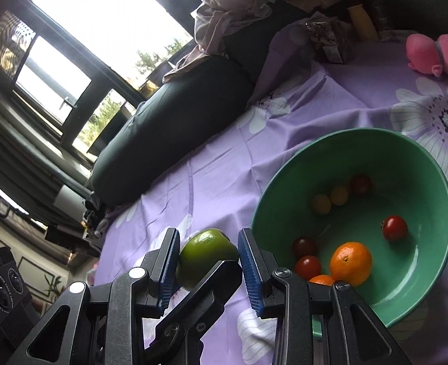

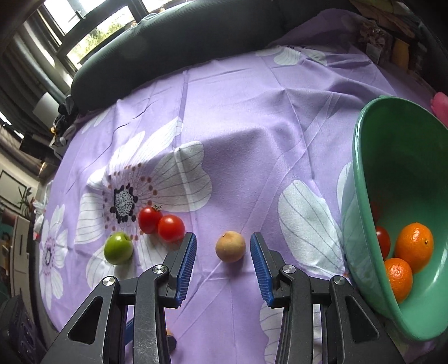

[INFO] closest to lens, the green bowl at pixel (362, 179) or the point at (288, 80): The green bowl at pixel (362, 179)
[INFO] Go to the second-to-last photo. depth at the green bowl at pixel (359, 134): 18.5 cm
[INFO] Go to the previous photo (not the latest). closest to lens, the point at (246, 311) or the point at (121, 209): The point at (246, 311)
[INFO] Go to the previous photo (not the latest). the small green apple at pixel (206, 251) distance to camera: 10.9 cm
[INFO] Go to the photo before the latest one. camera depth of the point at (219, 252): 11.0 cm
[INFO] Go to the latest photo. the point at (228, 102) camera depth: 24.6 cm
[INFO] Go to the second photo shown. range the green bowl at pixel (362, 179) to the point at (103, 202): 27.2 cm
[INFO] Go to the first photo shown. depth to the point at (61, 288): 160.2 cm
